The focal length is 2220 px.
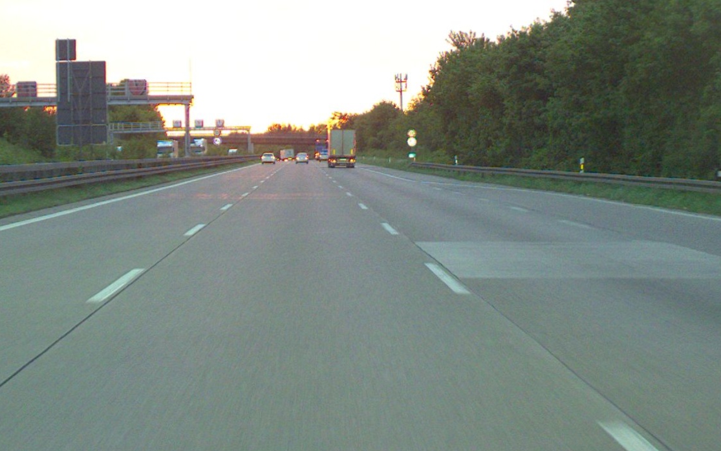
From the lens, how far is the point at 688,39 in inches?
3140

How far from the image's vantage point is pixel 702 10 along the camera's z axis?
7939 cm

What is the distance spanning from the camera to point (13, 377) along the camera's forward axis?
14.5m

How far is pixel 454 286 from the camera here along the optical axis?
78.3 feet

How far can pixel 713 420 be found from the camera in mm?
12370

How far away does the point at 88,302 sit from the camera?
20.9 meters

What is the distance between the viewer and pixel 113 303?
68.6 ft

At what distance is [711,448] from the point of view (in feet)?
37.2

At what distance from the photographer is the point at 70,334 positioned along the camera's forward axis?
17.4 m
